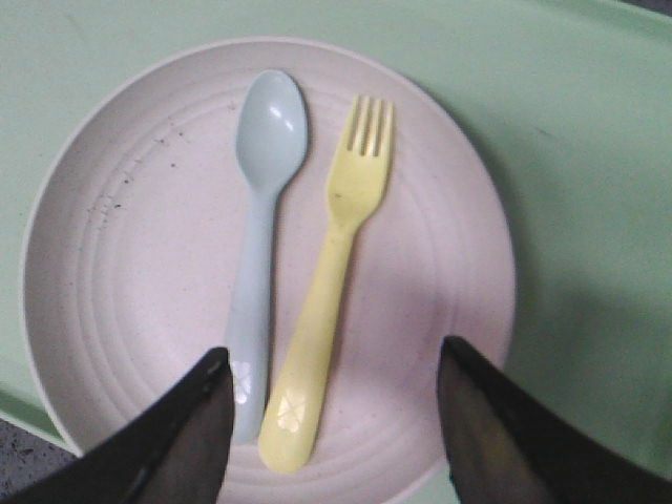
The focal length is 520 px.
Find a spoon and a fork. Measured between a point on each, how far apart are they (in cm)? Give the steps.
Spoon: at (271, 141), depth ≈ 22.6 cm
Fork: at (362, 158), depth ≈ 22.6 cm
Offset in the image plane ≈ 4.1 cm
Depth offset = 22.6 − 22.6 = 0.0 cm
Total distance = √(offset in the image plane² + depth offset²) = √(4.1² + 0.0²) = 4.1 cm
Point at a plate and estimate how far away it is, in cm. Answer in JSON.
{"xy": [133, 244], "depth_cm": 23.1}
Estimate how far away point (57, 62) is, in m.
0.254
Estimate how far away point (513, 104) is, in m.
0.232
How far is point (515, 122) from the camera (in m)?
0.231
